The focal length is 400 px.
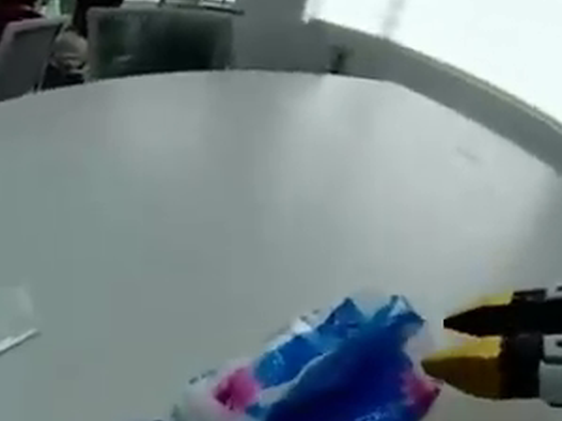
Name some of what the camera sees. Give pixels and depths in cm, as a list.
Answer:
- white table [155,196]: 38.8 cm

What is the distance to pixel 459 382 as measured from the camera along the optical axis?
172 mm

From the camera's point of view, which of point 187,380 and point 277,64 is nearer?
point 187,380

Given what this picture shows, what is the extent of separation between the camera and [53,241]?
0.303 m

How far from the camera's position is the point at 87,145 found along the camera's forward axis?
0.477 m

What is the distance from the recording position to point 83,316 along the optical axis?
0.242 metres

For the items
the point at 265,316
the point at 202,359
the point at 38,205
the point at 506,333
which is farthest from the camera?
the point at 38,205

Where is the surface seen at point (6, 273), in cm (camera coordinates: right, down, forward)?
(-21.9, 3.4, 26.1)

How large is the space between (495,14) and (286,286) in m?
2.269

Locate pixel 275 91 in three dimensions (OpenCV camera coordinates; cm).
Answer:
(-1.6, -27.1, 87.1)

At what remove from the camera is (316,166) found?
1.736 feet

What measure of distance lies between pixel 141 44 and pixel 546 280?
1251mm

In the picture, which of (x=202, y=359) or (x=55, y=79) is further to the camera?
(x=55, y=79)

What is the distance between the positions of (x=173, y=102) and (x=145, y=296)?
48.8 cm

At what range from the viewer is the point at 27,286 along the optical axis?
0.254m

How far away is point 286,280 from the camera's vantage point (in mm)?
311

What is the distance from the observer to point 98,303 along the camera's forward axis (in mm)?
254

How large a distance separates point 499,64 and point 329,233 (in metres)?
2.082
